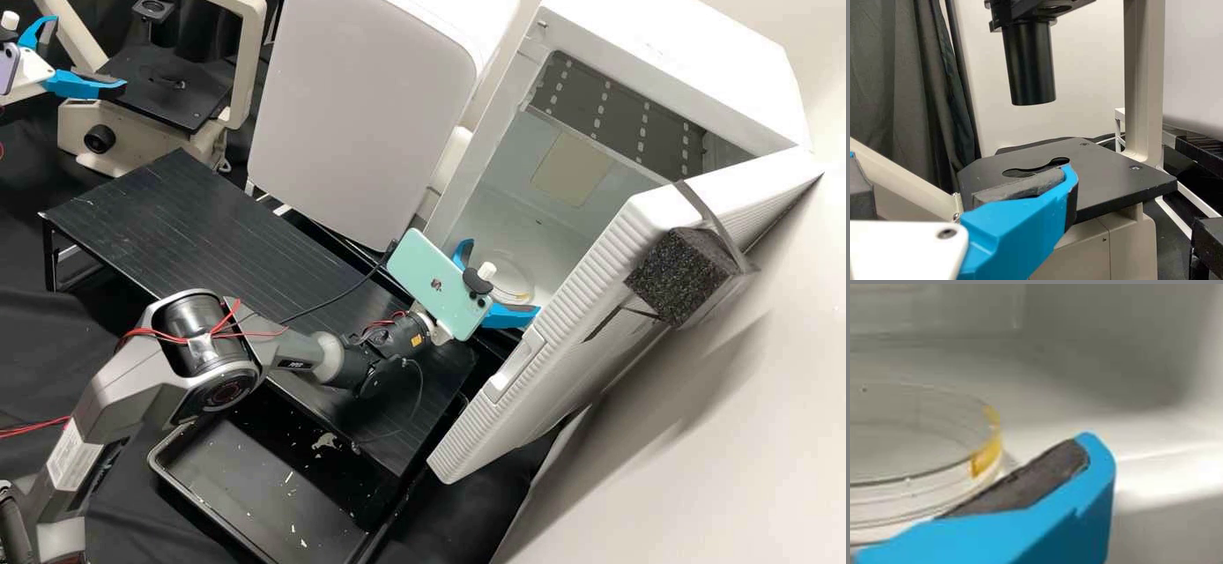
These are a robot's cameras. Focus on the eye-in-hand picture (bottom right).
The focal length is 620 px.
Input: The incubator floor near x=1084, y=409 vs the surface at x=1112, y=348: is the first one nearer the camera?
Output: Yes.
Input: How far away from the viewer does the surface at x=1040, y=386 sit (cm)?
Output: 32.2 centimeters.
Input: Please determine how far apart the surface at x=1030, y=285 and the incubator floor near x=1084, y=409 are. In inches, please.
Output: 6.5 inches.
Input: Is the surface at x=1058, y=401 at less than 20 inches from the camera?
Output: Yes.
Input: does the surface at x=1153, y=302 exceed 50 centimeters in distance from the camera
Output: No.
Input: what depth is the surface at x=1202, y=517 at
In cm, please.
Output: 21.8 centimeters.
